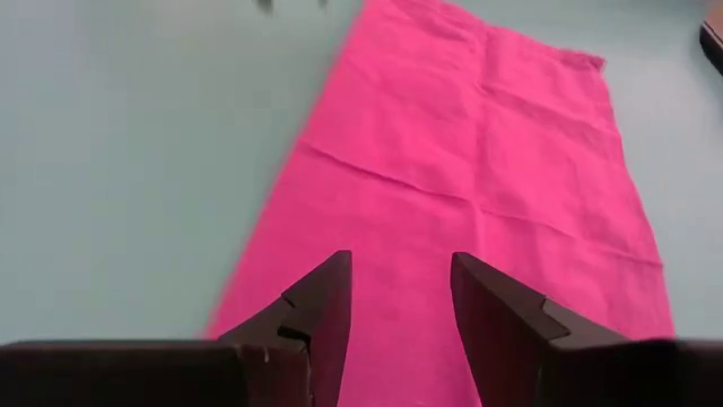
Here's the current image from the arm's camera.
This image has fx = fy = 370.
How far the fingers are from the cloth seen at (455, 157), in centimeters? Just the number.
14.2
